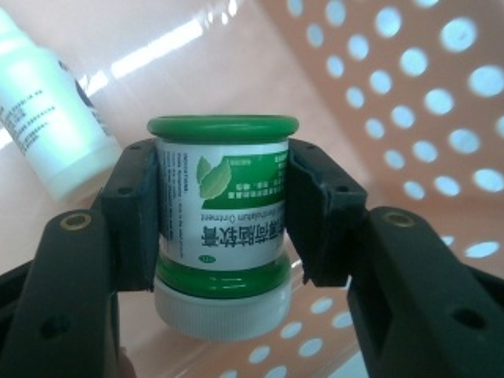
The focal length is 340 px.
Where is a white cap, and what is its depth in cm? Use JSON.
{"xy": [211, 318], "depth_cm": 8.0}
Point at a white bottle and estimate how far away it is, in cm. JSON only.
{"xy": [70, 148], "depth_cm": 11.4}
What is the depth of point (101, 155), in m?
0.118
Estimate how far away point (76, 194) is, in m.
0.121
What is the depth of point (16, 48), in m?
0.119
